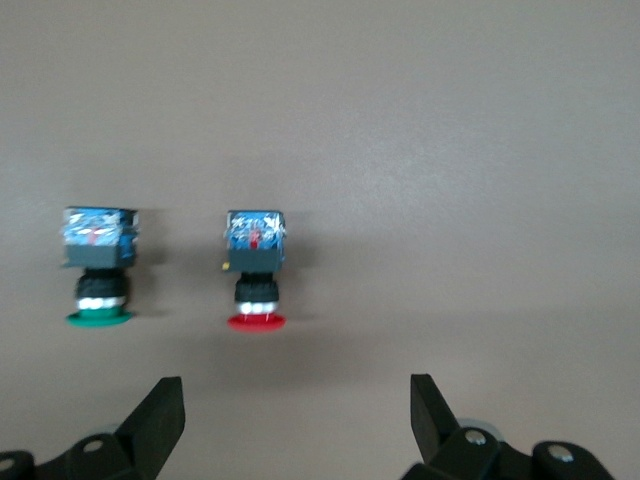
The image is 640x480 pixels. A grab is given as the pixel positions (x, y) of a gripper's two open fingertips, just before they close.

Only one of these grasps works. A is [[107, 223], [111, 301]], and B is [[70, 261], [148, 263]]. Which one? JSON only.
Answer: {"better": "B", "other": "too_narrow"}

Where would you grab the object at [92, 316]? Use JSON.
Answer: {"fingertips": [[63, 254], [155, 255]]}

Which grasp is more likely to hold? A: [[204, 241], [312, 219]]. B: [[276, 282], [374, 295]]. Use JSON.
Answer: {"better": "A", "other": "finger_hits_object"}

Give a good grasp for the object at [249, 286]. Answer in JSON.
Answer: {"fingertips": [[221, 267], [298, 267]]}

